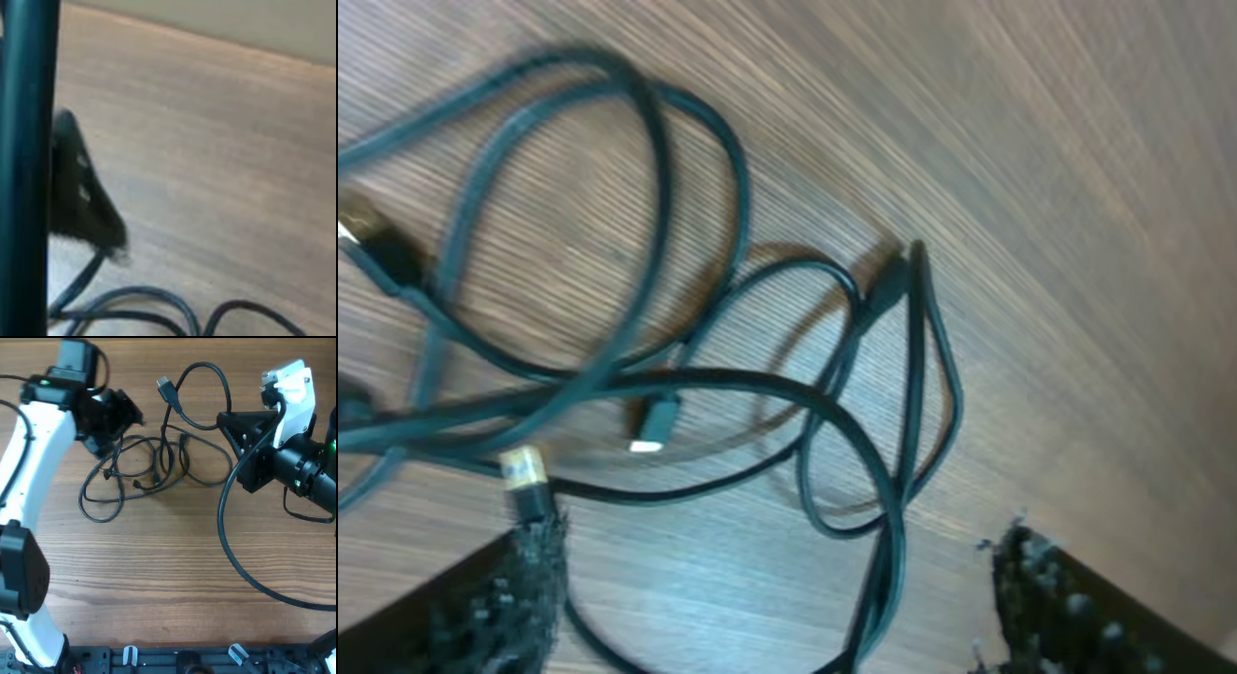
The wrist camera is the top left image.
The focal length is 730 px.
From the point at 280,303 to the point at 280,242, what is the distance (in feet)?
0.165

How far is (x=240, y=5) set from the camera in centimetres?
69.1

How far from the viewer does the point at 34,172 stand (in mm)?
82

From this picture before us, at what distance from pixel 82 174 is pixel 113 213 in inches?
1.82

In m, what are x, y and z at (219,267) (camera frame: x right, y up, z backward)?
(0.035, -0.074, -0.578)

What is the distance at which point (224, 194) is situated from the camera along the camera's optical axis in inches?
24.40

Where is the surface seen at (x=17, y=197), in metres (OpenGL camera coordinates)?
(-0.017, -0.003, -0.082)

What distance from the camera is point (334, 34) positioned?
66.6 cm

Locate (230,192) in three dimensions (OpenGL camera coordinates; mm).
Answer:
(47, -19, -618)

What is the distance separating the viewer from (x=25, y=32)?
0.261ft

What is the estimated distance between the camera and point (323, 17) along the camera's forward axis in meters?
0.655

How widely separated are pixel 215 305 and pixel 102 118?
217mm

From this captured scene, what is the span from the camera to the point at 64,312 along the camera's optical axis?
56.7 cm

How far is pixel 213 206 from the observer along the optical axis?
0.613 metres

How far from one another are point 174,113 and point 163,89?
0.034 metres

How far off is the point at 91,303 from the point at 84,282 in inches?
0.73

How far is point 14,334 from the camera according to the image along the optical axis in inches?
3.30
